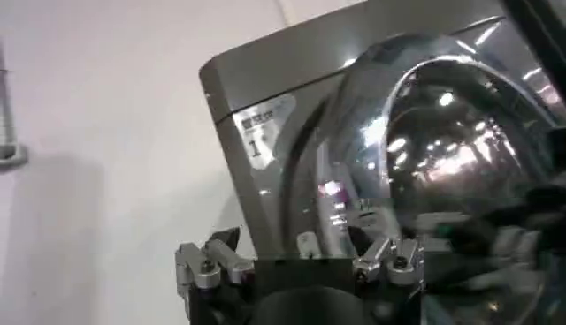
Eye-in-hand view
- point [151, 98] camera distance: 1.41 m
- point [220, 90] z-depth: 0.60 m
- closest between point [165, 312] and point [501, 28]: point [501, 28]
